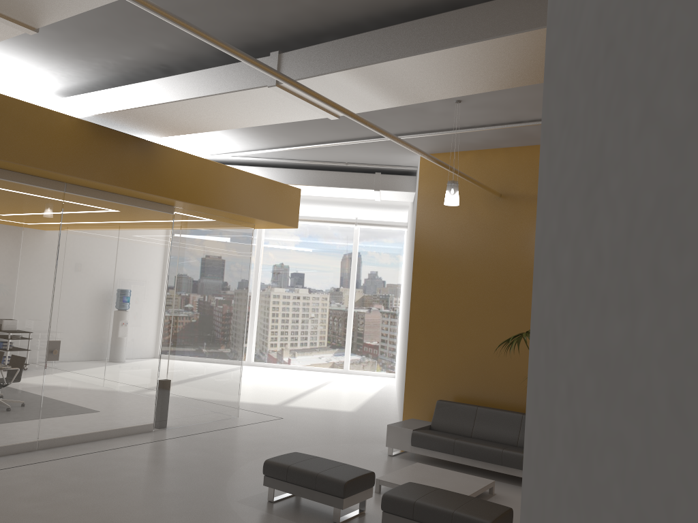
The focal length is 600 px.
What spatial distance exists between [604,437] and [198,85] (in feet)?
19.6

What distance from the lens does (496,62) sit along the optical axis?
15.8 feet

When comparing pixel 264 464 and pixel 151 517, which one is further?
pixel 264 464

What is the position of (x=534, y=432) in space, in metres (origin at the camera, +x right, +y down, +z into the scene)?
(0.42, 0.38, 1.36)

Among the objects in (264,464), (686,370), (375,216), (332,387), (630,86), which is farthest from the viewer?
(375,216)

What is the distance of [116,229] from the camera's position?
8.16m

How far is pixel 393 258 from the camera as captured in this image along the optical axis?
57.9 ft

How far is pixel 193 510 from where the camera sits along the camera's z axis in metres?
5.70

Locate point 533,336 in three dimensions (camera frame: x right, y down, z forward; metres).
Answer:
(0.43, 0.18, 1.42)

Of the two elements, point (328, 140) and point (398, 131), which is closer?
point (398, 131)

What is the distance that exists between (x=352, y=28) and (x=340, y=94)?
2.01 feet

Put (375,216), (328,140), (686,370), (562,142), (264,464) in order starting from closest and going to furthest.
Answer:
(686,370) < (562,142) < (264,464) < (328,140) < (375,216)

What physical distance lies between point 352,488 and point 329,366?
39.1 feet

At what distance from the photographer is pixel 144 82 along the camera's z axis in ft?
21.9

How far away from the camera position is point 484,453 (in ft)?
24.6

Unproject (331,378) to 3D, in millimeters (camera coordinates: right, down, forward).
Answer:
(-467, 3143, 16254)

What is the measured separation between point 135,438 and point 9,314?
7.92 ft

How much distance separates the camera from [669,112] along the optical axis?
78 cm

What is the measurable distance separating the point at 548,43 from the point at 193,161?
764cm

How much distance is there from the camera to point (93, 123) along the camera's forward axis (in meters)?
7.27

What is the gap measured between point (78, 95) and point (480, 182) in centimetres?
524

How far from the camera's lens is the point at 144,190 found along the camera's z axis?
7905 millimetres
